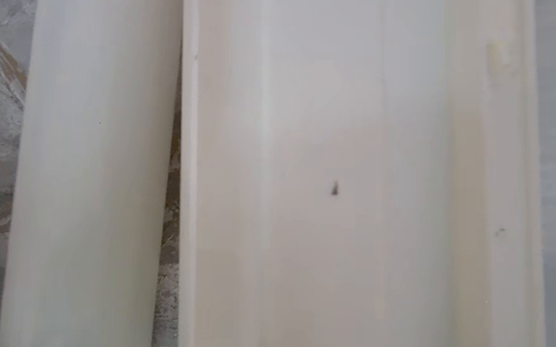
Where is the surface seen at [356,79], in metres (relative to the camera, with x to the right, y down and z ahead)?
(0.018, -0.021, 0.116)

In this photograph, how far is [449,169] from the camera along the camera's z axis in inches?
4.58

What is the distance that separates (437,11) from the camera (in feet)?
0.40

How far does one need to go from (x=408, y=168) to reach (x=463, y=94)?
0.76 inches

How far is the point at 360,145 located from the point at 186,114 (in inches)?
1.73

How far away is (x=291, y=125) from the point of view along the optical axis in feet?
0.37

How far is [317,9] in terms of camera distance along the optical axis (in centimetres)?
11.7

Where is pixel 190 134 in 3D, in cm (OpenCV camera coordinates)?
(-2.2, -0.8, 10.1)

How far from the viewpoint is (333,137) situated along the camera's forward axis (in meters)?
0.11

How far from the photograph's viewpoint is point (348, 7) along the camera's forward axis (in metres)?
0.12

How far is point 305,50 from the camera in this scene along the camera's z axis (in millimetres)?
115

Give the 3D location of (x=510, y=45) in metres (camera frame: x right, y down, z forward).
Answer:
(0.049, -0.025, 0.111)

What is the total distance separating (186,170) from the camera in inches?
3.99

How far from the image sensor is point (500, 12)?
0.11 metres
